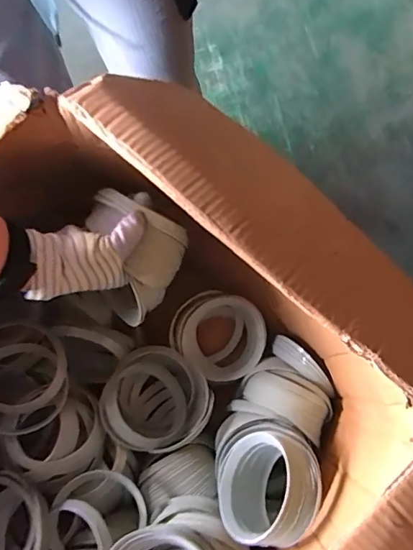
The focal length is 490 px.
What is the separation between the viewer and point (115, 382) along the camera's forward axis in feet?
2.005

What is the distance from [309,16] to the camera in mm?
1275

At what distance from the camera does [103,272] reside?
0.489 m

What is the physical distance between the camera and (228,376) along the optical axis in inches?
26.76

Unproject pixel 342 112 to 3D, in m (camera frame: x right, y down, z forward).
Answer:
(0.316, -0.368, 1.175)

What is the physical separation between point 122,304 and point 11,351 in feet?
0.502

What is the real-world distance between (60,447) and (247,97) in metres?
0.947

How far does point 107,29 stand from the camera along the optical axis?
629mm

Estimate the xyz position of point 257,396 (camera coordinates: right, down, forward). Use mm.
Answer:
(66, 159, 613)

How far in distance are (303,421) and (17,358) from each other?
14.62 inches

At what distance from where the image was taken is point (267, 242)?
17.19 inches

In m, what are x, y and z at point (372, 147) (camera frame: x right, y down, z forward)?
(0.378, -0.280, 1.139)

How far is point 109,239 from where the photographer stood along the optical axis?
1.584 feet

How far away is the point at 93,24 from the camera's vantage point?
0.644 meters

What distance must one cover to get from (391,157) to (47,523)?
100.4 centimetres

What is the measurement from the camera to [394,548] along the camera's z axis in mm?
365
